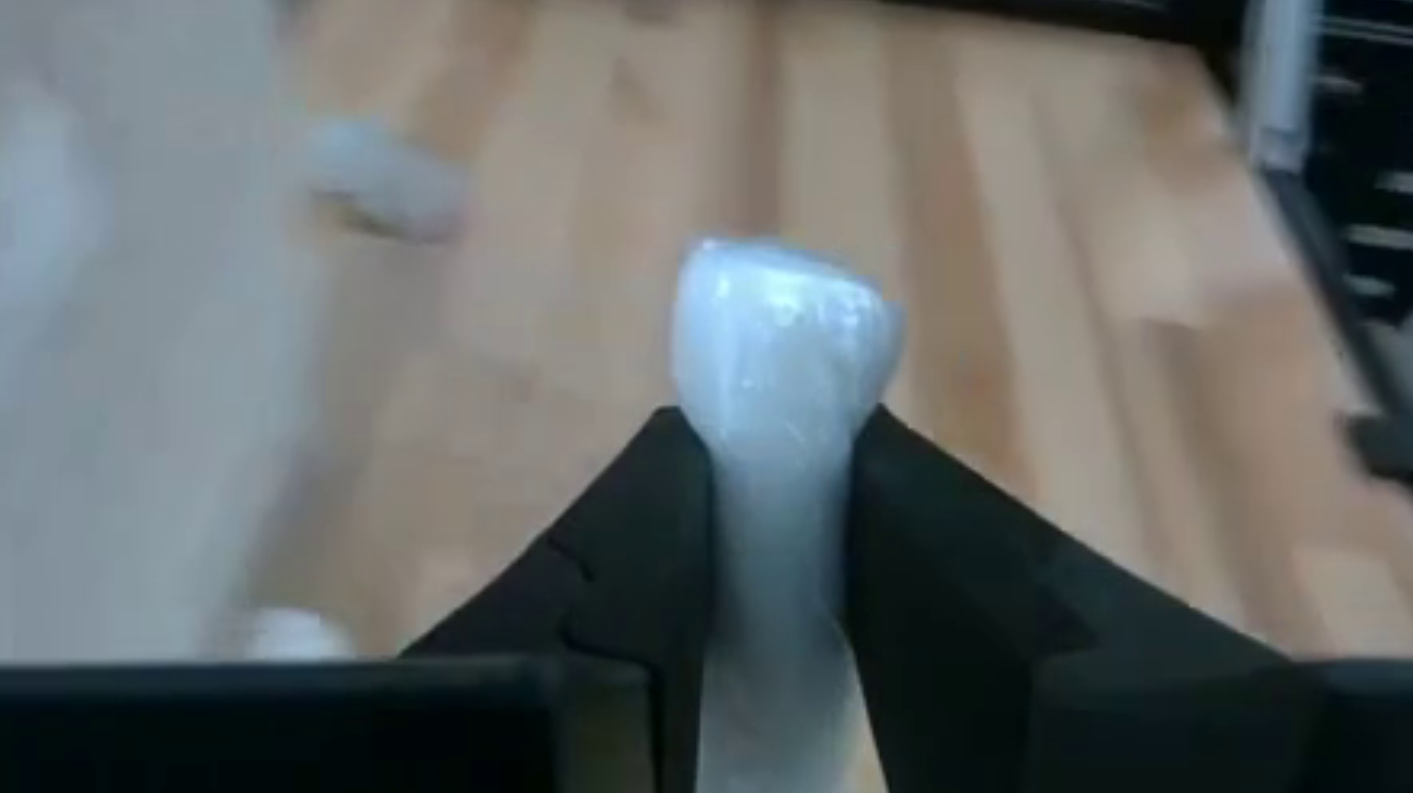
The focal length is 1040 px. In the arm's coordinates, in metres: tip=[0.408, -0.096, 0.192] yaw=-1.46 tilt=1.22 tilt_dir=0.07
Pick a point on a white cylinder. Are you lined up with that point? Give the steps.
White cylinder: at (781, 340)
Spot straight below the gripper: (781, 451)
Gap right in the image ~ -0.003 m
Gap up in the image ~ -0.003 m
Image right, in the arm's axes = (cos(yaw), sin(yaw)) = (cos(-1.46), sin(-1.46)) = (0.111, -0.994)
Image up, in the arm's axes = (-sin(yaw), cos(yaw)) = (0.994, 0.111)
Move = gap right * image right + gap up * image up = -0.003 * (0.111, -0.994) + (-0.003) * (0.994, 0.111) = (-0.003, 0.003) m
Goal = tip + move = (0.408, -0.096) + (-0.003, 0.003) = (0.405, -0.093) m
Distance to move = sqrt((-0.003)**2 + 0.003**2) = 0.004 m
Lined up (within 0.02 m)? 0.004 < 0.02, so yes
